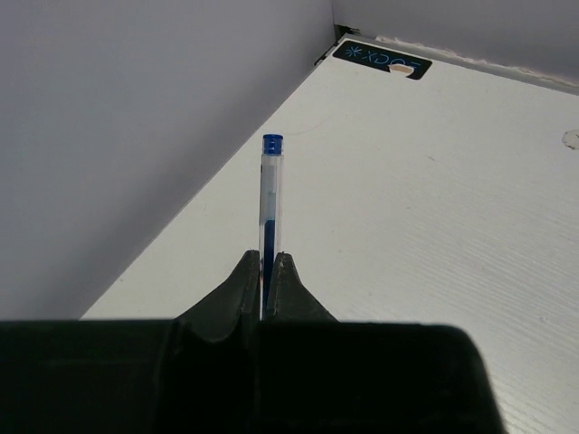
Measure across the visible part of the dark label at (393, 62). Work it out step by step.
Actual size ≈ 10.9 cm
Opposite edges: (338, 47), (426, 71)
Size in the image = √((426 - 338)² + (71 - 47)²) = 91 px
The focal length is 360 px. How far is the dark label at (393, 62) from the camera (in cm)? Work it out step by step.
Depth = focal length · actual size / size in the image = 360 · 10.9 / 91 = 43.1 cm
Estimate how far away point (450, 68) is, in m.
0.375
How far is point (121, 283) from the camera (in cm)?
31.5
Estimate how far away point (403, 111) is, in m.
0.357
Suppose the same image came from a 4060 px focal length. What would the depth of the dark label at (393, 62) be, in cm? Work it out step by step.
Depth = focal length · actual size / size in the image = 4060 · 10.9 / 91 = 486.3 cm
